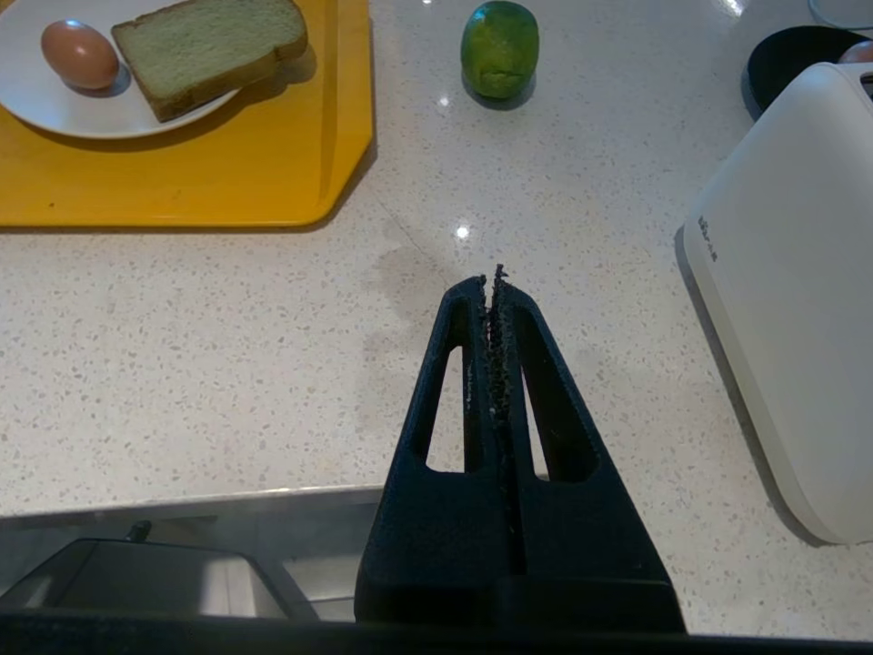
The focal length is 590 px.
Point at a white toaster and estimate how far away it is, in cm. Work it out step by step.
Pixel: (836, 300)
Edge pixels: (845, 63), (845, 543)
Size in pixels = 543 - 63 = 480 px
True size ≈ 24.2 cm
Distance from the camera = focal length · true size / size in pixels = 590 · 24.2 / 480 = 29.7 cm
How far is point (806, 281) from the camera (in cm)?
30.2
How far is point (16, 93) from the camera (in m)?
0.416
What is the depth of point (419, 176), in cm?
43.7
